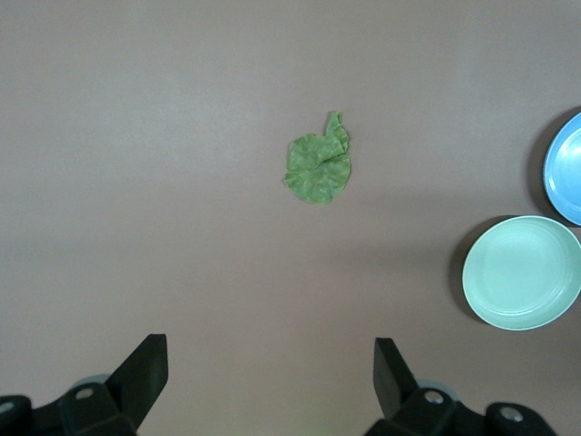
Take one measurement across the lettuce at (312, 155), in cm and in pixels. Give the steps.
Actual size ~ 10.2 cm
Edge pixels: (288, 152), (350, 161)
Size in pixels = sqrt((350 - 288)**2 + (161 - 152)**2) = 63 px
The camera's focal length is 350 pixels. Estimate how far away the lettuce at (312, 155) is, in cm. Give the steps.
Distance = focal length * actual size / size in pixels = 350 * 10.2 / 63 = 56.7 cm
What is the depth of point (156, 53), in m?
0.558
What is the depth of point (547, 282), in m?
0.595
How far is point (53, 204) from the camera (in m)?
0.607
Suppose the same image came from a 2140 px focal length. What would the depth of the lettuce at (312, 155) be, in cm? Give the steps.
Distance = focal length * actual size / size in pixels = 2140 * 10.2 / 63 = 346.5 cm
